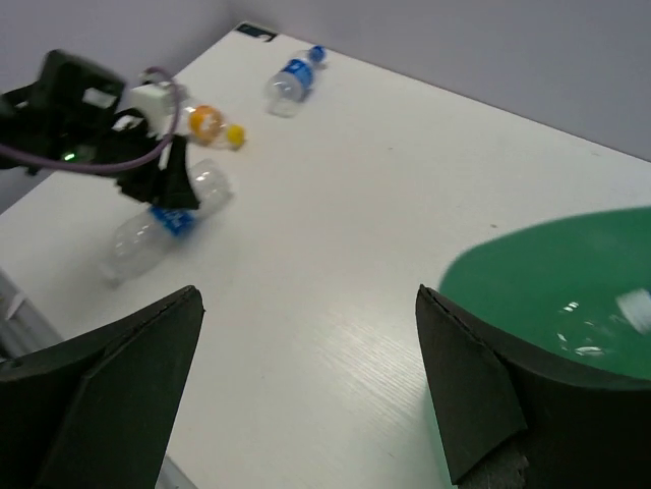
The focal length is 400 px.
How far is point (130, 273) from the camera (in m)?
0.596
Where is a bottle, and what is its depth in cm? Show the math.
Pixel: (288, 89)
Edges: (271, 113), (316, 45)
Size in the image = sqrt((316 - 271)**2 + (113 - 45)**2) = 82 px
Physical size ~ 15.9 cm
Depth = focal length * physical size / size in the image = 400 * 15.9 / 82 = 77.6 cm
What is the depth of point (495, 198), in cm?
57.4
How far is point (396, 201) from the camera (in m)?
0.595
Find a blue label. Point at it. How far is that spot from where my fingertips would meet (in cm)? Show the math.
Where the fingertips would meet: at (308, 295), depth ~ 14.9 cm
Blue label: at (299, 68), depth ~ 70.5 cm
Ahead = object depth - fingertip depth = 70.5 - 14.9 = 55.6 cm
Right of the fingertips ~ -4.0 cm
Down from the fingertips ~ -33.9 cm
Distance = sqrt(ahead**2 + right**2 + down**2) = sqrt(55.6**2 + (-4.0)**2 + (-33.9)**2) = 65.2 cm
